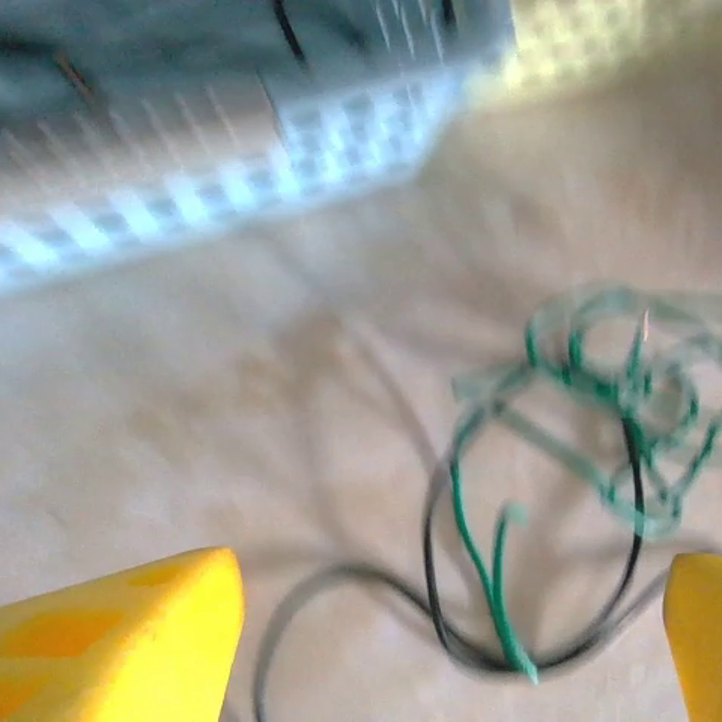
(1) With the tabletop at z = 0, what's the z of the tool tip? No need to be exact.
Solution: 0.11 meters
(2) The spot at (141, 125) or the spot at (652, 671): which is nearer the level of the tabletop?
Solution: The spot at (652, 671)
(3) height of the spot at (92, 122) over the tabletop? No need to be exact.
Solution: 0.08 meters
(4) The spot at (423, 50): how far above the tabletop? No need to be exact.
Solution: 0.08 meters
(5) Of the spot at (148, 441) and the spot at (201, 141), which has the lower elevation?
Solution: The spot at (148, 441)
